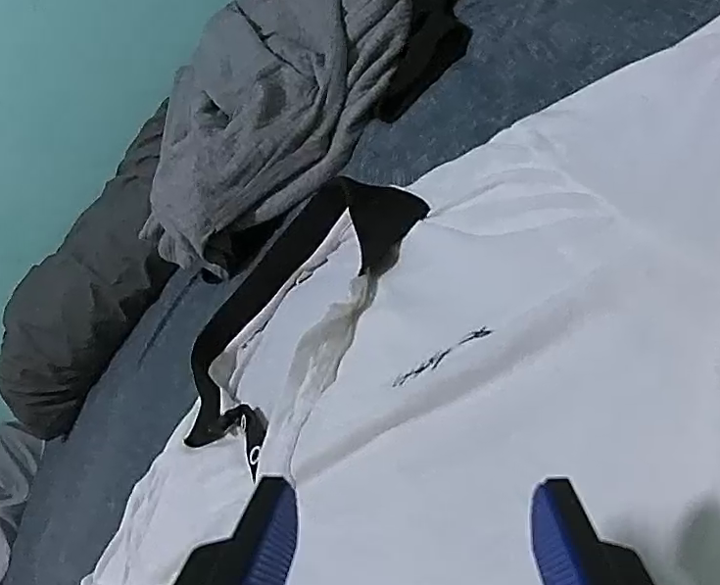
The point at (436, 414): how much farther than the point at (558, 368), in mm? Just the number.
44
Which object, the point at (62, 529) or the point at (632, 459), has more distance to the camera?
point at (62, 529)
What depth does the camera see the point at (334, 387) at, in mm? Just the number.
310
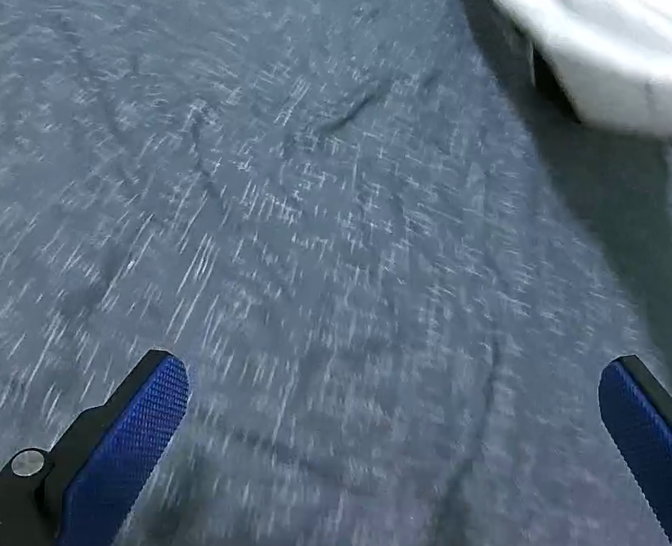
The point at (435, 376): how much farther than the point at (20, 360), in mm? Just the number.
64
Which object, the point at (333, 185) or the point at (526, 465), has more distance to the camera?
point at (333, 185)
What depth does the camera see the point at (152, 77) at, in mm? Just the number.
270
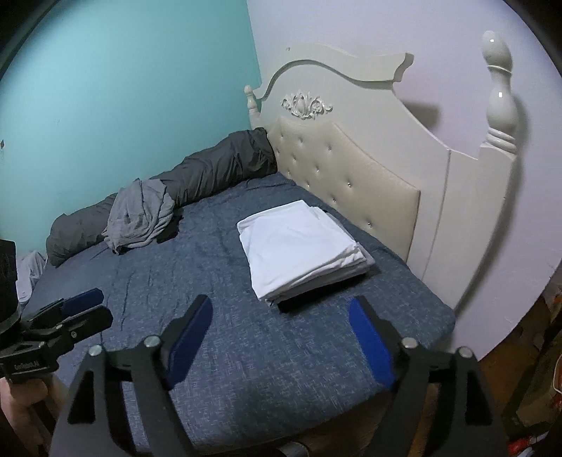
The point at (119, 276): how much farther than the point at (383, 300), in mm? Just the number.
299
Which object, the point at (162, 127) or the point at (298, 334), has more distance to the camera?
point at (162, 127)
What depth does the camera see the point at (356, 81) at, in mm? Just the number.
392
